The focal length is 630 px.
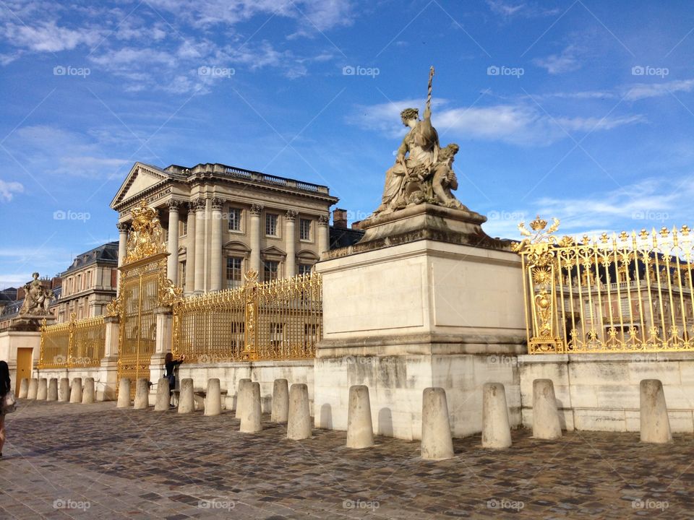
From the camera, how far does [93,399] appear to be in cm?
2120

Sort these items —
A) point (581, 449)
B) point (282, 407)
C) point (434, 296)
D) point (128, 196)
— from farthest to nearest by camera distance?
point (128, 196) → point (282, 407) → point (434, 296) → point (581, 449)

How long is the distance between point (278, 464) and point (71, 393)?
16613 millimetres

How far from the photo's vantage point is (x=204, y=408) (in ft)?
49.8

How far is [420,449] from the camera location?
8.56 meters

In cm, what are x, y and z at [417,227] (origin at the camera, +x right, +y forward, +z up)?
(115, 1032, 54)

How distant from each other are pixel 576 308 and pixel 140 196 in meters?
59.3

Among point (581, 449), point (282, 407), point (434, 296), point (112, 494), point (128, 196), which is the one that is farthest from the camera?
point (128, 196)

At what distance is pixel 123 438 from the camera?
11289mm

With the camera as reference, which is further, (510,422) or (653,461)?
(510,422)

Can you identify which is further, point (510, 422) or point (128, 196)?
point (128, 196)

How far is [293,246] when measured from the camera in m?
65.4

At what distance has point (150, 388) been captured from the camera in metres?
18.7

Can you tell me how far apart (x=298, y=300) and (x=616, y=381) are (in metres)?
7.20

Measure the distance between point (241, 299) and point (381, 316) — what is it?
22.4ft

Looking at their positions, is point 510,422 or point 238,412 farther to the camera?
point 238,412

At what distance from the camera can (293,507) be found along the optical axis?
19.1 ft

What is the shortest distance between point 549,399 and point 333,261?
4.61 metres

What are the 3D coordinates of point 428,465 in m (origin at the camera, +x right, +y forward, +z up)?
(0.96, 7.52, -2.44)

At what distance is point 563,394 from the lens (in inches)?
392

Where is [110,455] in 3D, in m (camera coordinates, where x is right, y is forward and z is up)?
(-3.48, 9.33, -2.88)

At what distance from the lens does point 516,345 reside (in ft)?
35.8

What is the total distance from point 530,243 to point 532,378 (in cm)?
234
